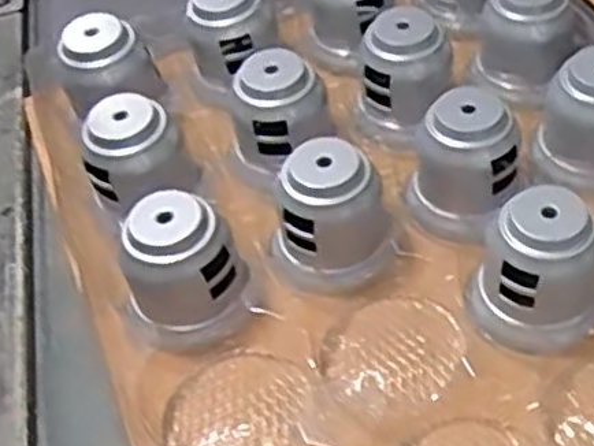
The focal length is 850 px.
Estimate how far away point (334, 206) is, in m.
0.54
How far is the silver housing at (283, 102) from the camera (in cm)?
62.3
